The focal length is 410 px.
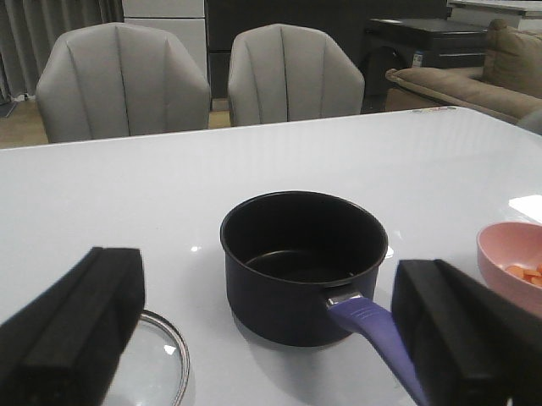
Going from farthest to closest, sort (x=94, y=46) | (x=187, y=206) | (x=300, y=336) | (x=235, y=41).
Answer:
(x=235, y=41) > (x=94, y=46) > (x=187, y=206) > (x=300, y=336)

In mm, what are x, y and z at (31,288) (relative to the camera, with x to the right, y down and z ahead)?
(-265, 115, 463)

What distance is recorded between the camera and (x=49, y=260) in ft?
1.665

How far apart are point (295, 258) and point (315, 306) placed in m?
0.150

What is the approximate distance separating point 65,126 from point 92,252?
3.881 ft

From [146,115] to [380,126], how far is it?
72.0 cm

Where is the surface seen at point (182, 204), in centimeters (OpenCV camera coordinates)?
(-13.7, 3.1, 63.6)

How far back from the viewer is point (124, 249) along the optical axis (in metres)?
0.103

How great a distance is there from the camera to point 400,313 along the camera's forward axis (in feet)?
0.333

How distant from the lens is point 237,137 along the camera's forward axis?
89.2 centimetres

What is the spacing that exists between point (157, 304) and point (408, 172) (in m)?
0.510

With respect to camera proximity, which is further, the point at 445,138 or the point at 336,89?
the point at 336,89

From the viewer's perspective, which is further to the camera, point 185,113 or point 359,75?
point 359,75

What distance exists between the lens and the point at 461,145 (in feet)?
2.888

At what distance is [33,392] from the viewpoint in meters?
0.069

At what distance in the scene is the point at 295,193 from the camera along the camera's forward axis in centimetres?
48.8

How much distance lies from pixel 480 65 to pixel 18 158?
6.610 feet

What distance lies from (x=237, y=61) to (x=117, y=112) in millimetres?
399

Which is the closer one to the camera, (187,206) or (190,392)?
(190,392)

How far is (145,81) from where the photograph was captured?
126.6 cm

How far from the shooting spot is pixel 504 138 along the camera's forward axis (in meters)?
0.929

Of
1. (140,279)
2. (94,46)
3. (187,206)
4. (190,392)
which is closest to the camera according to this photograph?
(140,279)

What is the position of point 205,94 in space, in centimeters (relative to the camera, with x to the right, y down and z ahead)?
(-19.8, -26.8, 124.0)
